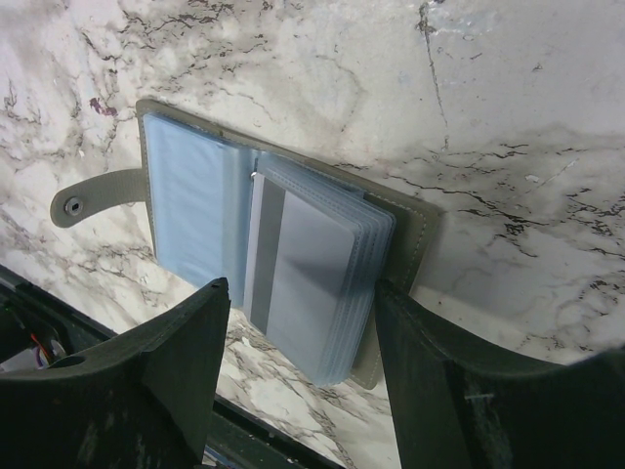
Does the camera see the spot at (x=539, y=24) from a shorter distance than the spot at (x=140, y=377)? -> No.
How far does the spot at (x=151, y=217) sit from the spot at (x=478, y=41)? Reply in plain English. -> Somewhere around 0.192 m.
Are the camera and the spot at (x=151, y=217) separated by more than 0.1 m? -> Yes.
